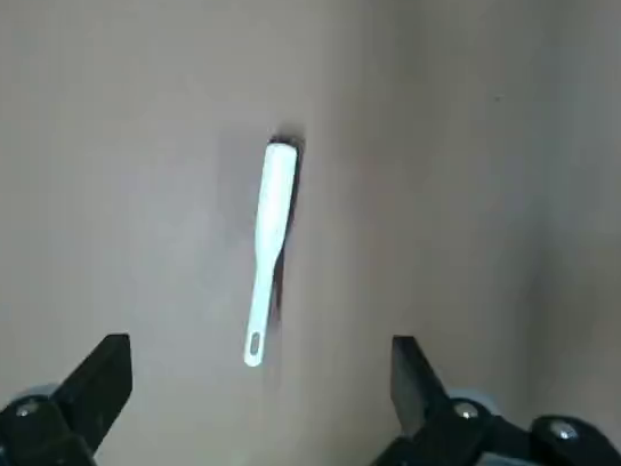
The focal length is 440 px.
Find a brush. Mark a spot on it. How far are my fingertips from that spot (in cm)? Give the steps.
Where the fingertips would meet: pixel (263, 343), depth ≈ 15.6 cm
Brush: pixel (268, 243), depth ≈ 56.5 cm
Forward = object depth − fingertip depth = 56.5 − 15.6 = 40.9 cm
Right of the fingertips ≈ -1.5 cm
Down from the fingertips ≈ 0.6 cm
Distance = √(forward² + right² + down²) = √(40.9² + (-1.5)² + 0.6²) = 40.9 cm
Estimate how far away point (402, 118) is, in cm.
58.8
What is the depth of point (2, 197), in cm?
60.7
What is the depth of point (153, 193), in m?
0.605
